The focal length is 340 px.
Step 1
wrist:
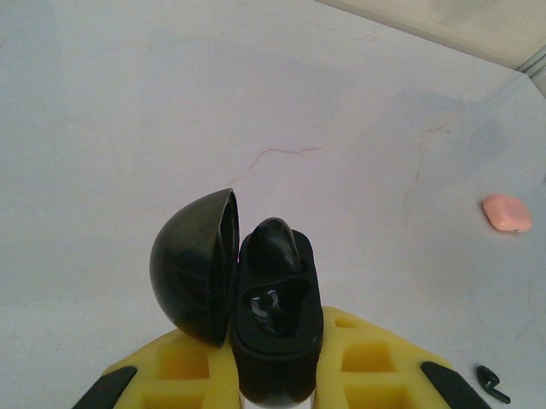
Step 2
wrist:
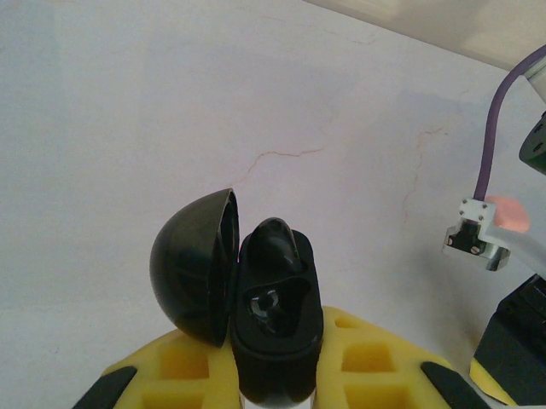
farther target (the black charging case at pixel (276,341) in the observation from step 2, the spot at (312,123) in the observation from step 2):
The spot at (312,123) in the observation from step 2.
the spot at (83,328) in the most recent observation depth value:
180 millimeters.
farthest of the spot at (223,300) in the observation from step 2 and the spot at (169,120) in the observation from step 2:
The spot at (169,120) in the observation from step 2.
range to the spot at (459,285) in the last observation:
315 millimeters.
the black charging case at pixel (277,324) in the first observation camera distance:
75 millimeters.
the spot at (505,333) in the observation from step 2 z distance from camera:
215 millimeters.
